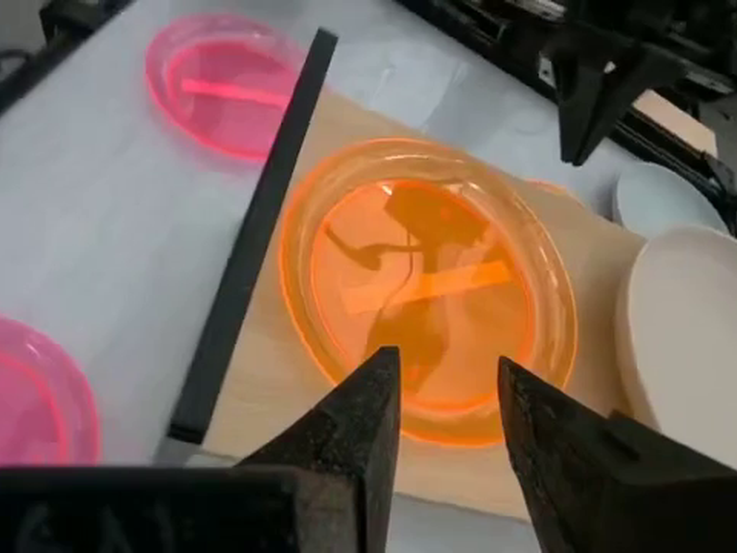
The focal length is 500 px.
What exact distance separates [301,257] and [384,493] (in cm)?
15.4

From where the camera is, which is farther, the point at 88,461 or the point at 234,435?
the point at 88,461

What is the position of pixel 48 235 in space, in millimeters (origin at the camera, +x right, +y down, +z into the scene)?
(-207, -26, 331)

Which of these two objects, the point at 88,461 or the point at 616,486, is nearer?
the point at 616,486

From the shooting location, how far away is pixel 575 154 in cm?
31.1

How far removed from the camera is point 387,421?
8.0 centimetres

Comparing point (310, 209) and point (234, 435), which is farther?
point (310, 209)

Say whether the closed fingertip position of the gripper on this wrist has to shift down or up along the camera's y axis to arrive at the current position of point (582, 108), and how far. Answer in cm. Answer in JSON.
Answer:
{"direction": "up", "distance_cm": 12.4}

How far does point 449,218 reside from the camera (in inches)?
10.62

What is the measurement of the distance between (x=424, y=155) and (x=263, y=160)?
7.22 inches

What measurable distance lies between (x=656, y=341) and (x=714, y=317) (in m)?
0.07

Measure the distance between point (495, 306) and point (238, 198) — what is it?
231 mm

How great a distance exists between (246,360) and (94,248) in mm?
198

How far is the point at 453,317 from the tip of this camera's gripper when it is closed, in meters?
0.14

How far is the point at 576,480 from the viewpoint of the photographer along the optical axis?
0.216 ft

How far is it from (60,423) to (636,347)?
0.33m

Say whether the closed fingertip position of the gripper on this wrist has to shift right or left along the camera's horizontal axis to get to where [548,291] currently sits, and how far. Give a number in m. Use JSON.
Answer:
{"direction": "right", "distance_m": 0.083}

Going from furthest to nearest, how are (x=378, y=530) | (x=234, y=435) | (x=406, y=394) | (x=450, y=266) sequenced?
(x=450, y=266) → (x=406, y=394) → (x=234, y=435) → (x=378, y=530)

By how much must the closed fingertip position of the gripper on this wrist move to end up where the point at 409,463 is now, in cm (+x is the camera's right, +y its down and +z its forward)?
(0.1, 5.9, 9.9)

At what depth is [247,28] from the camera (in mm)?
480

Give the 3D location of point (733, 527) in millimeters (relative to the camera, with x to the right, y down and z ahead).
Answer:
(30, 20, 38)

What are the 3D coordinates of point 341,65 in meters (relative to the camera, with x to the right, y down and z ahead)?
(-0.027, -0.215, 0.508)

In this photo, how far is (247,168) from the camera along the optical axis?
411 millimetres

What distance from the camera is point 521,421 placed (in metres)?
0.09

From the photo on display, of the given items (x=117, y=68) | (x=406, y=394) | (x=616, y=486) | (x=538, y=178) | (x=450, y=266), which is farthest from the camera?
(x=538, y=178)

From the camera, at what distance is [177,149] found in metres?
0.39

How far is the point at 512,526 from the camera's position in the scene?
360 mm
